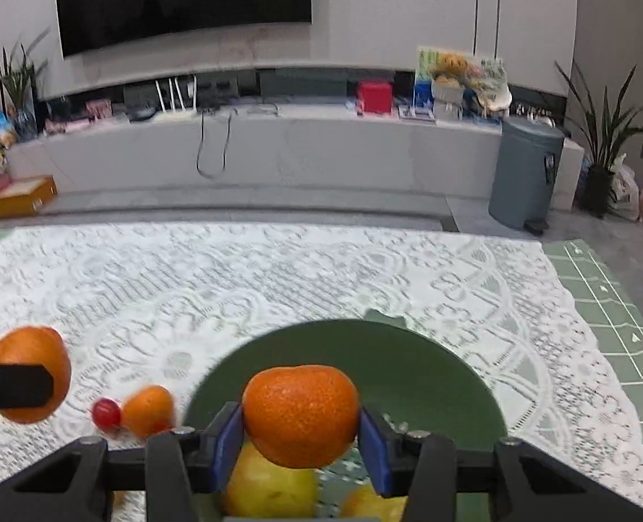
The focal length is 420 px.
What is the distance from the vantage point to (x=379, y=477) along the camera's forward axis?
0.10 meters

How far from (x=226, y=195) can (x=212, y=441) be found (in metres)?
1.70

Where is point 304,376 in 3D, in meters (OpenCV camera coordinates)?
(-0.006, 0.039, 0.140)

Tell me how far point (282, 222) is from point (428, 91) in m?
0.88

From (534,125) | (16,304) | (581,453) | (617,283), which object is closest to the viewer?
(581,453)

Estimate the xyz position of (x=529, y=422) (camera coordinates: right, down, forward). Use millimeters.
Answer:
(182, 134, 317)

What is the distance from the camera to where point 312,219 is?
154.8 centimetres

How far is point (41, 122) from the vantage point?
1903 mm

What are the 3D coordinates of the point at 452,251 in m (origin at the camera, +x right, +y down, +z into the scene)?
(0.176, -0.015, 0.556)

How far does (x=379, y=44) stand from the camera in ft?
5.52

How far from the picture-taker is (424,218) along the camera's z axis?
1.58m

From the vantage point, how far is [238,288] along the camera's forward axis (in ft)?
1.58

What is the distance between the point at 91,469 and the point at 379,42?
1.92m

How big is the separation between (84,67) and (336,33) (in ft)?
4.09

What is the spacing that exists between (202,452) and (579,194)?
6.794 feet

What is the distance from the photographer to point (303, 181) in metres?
1.77

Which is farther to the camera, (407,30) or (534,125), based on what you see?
(407,30)

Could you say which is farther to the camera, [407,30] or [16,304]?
[407,30]

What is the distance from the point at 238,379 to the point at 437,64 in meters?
1.77

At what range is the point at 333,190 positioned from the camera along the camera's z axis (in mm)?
1761

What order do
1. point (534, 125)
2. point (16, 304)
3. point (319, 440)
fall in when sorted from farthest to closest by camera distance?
point (534, 125) > point (16, 304) > point (319, 440)

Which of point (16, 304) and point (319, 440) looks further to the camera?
point (16, 304)

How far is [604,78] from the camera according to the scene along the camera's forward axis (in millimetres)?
1581
